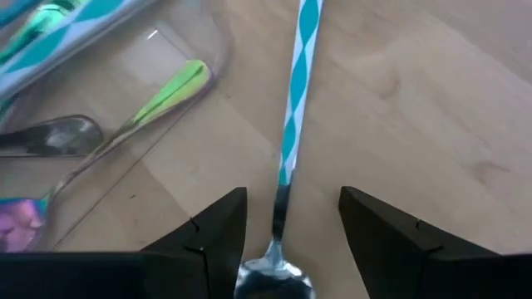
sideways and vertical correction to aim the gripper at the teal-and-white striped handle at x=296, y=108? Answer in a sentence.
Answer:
Translate 0.2 centimeters to the right and 3.2 centimeters up.
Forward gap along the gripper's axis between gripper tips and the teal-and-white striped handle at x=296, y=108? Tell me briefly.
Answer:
2.0 centimeters in the pointing direction.
